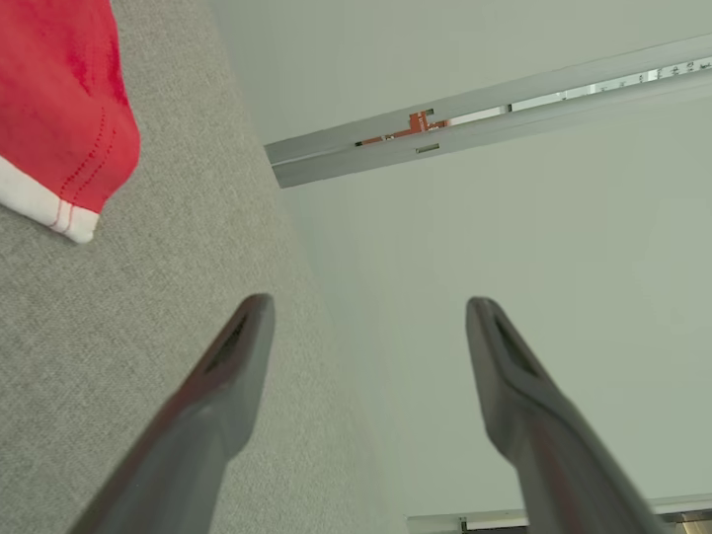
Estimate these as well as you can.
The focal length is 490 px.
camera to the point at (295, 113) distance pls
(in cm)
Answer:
roughly 71.8 cm
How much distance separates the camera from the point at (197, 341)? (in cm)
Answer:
roughly 24.6 cm
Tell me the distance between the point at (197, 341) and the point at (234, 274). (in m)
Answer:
roughly 0.062 m
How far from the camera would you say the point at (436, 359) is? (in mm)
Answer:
roughly 941 mm
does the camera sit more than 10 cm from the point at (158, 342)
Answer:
yes
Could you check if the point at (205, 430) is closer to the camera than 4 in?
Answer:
yes
